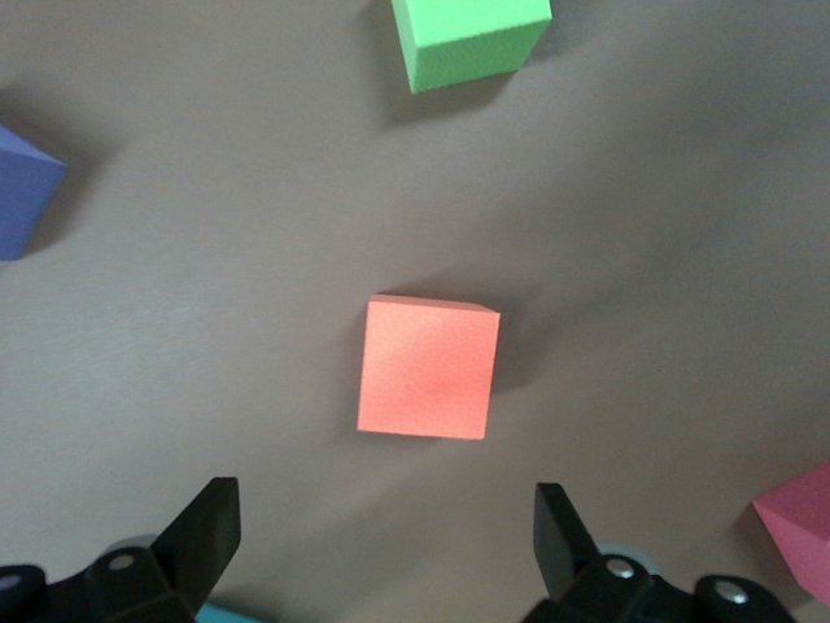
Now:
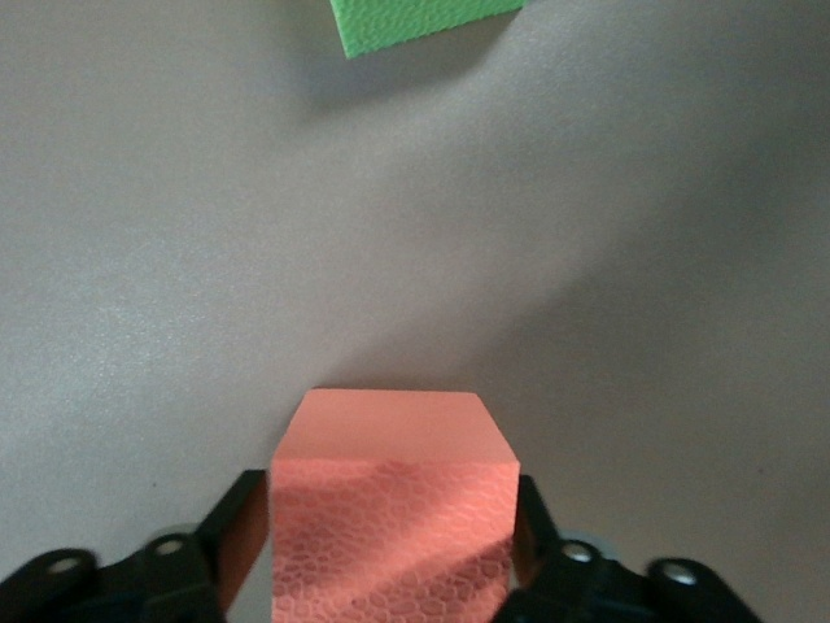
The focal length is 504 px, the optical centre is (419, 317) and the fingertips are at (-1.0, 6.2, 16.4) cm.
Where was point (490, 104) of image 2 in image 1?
[496, 126]
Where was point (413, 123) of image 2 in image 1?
[448, 134]
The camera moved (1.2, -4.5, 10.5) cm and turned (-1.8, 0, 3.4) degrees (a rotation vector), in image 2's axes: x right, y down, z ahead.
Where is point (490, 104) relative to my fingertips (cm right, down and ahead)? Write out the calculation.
Same point in image 1: (496, 126)
Lens distortion: small
Corrected for the turn = (496, 126) rotated by (1.8, 0, -3.4) degrees = (485, 103)
Shift in x = 485 − 490 = -5 px, too small to triangulate
Estimated depth ≈ 16.5 cm
Right of the camera = (x − centre x) × depth / focal length = (490 − 419) × 16.5 / 504 = 2.3 cm
Down from the camera = (y − centre y) × depth / focal length = (104 − 317) × 16.5 / 504 = -7.0 cm
From the fingertips = (right, down, depth) − fingertips = (2.3, -7.0, 16.5) − (-1.0, 6.2, 16.4) = (3.3, -13.2, 0.1) cm
If I closed now, would that point be between the fingertips? no
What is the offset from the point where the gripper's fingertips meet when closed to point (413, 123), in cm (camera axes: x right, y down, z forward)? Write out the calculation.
Same point in image 1: (448, 134)
Lens distortion: small
Corrected for the turn = (448, 134) rotated by (1.8, 0, -3.4) degrees = (437, 114)
Shift in x = 437 − 413 = 24 px
Pixels from centre = 437 − 419 = 18 px
Depth = (focal length × move right − pixels from centre × move ahead) / shift = (504 × 1.2 − 18 × 10.5) / 24 = (604.8 − 189) / 24 = 415.8 / 24 = 17.3 cm
Right of the camera = (x − centre x) × depth / focal length = (413 − 419) × 17.3 / 504 = -0.2 cm
Down from the camera = (y − centre y) × depth / focal length = (123 − 317) × 17.3 / 504 = -6.7 cm
From the fingertips = (right, down, depth) − fingertips = (-0.2, -6.7, 17.3) − (-1.0, 6.2, 16.4) = (0.8, -12.9, 0.9) cm
If I closed now, would that point be between the fingertips? no
